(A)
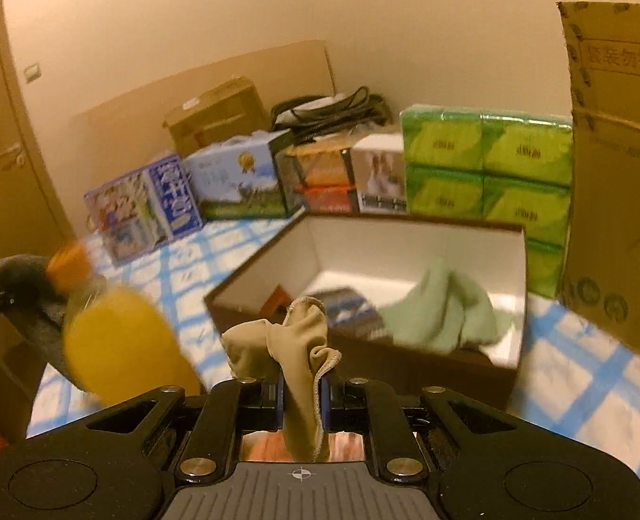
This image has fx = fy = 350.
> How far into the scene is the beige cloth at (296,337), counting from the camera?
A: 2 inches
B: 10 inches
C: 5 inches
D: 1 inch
C
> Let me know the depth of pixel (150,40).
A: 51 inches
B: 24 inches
A
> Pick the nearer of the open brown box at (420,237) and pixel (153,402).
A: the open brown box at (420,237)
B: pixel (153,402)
B
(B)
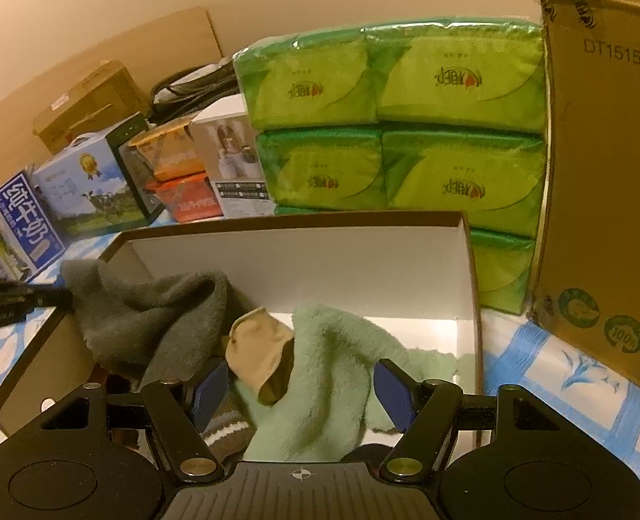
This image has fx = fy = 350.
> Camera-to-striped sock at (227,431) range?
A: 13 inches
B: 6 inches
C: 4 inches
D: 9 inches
D
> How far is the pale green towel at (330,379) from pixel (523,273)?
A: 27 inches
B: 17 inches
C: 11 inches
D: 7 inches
D
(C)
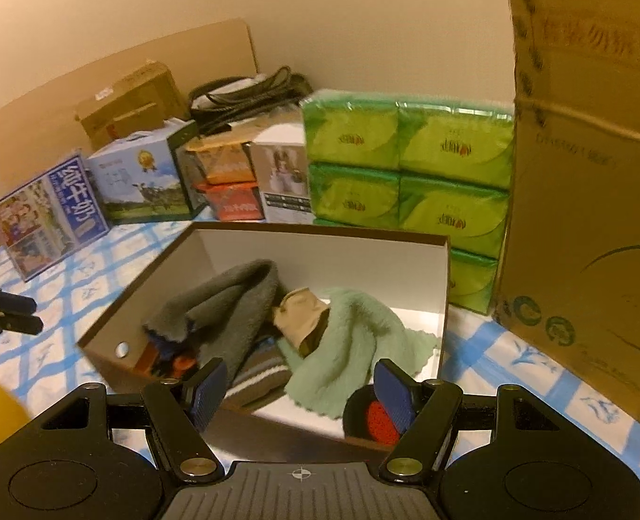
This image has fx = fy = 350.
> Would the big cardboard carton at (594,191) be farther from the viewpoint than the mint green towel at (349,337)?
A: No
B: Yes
A
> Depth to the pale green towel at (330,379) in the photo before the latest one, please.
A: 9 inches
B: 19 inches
A
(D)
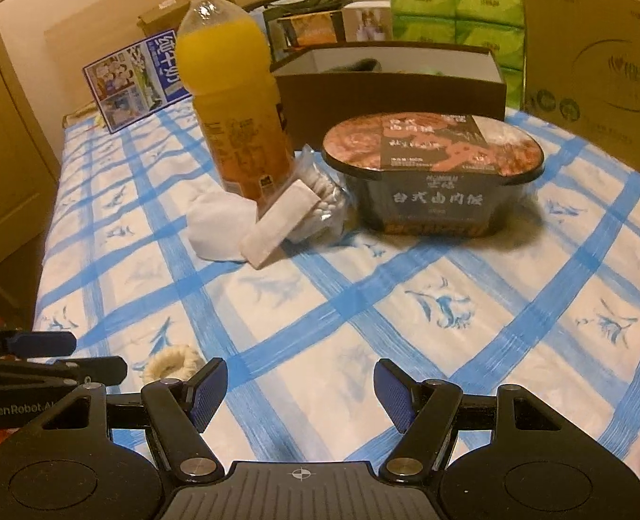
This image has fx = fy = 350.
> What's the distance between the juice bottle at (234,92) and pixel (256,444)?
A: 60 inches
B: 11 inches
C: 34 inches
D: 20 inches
B
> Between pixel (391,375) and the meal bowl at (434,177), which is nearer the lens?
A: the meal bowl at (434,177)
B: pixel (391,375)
B
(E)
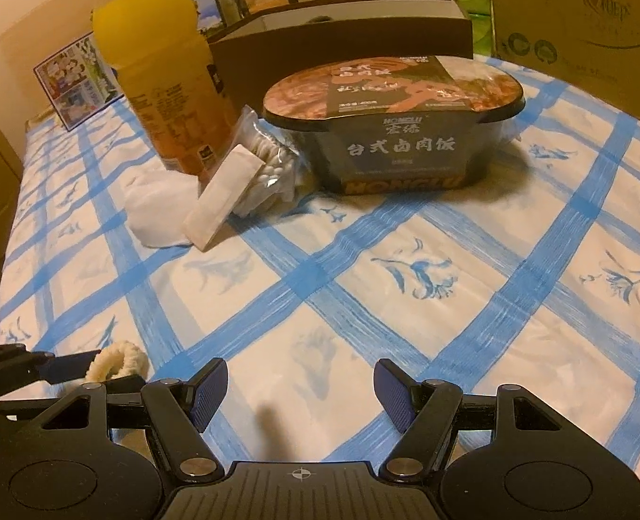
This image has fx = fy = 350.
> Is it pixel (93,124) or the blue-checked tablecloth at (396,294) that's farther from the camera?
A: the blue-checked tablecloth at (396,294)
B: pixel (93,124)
B
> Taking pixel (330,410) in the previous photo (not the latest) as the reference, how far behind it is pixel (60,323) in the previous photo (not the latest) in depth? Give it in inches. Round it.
4 inches
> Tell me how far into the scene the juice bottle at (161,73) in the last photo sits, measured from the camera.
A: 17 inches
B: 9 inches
B
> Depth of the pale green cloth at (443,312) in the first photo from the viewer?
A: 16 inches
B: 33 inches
A
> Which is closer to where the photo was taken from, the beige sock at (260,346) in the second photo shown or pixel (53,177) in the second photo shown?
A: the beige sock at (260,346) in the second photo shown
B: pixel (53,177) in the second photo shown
A
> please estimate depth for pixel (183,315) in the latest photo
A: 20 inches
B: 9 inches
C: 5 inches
B
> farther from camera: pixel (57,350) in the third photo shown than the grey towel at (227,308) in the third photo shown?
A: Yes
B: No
A
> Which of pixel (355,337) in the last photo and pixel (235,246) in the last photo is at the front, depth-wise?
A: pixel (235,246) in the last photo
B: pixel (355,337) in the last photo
B
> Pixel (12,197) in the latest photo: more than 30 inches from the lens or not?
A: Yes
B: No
A
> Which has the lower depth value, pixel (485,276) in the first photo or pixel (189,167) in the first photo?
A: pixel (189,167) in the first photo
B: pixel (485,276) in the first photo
B
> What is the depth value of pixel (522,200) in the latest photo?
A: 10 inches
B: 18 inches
A
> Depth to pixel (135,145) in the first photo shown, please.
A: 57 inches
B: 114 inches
A
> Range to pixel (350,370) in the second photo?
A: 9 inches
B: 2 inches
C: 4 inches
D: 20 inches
A
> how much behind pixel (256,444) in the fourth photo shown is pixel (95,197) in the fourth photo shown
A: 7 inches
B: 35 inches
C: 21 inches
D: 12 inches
D
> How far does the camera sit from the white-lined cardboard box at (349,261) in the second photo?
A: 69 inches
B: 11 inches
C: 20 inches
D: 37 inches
B
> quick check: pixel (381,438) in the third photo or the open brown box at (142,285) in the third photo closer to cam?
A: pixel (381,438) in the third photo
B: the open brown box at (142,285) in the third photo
A
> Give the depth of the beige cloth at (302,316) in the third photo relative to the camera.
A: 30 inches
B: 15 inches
B
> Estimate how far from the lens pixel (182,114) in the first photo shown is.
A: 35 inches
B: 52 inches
B
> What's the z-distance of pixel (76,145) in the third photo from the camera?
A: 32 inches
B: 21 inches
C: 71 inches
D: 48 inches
D
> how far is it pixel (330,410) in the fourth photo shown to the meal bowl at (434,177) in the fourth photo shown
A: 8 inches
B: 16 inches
A
